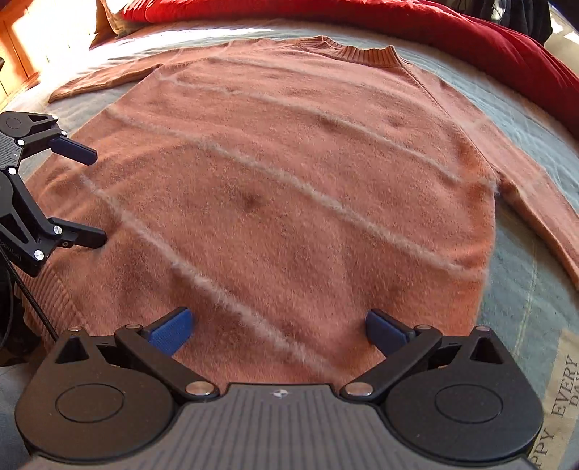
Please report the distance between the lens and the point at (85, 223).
Estimated at 0.184 m.
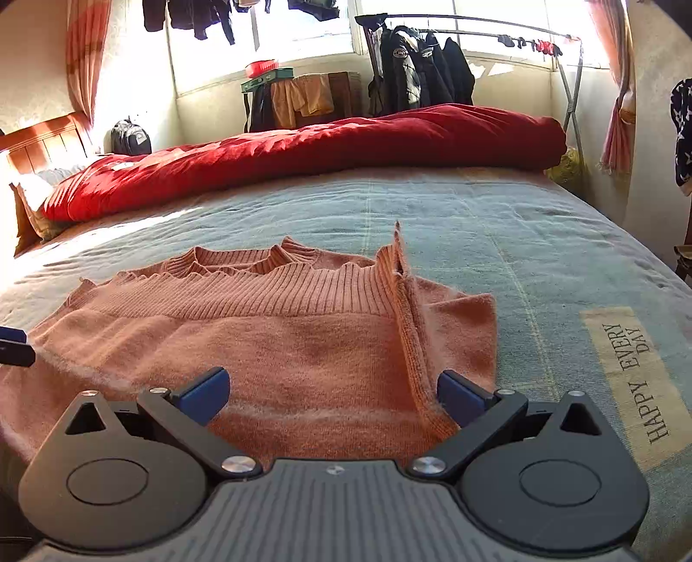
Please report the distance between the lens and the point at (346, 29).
Estimated at 1.780 m.
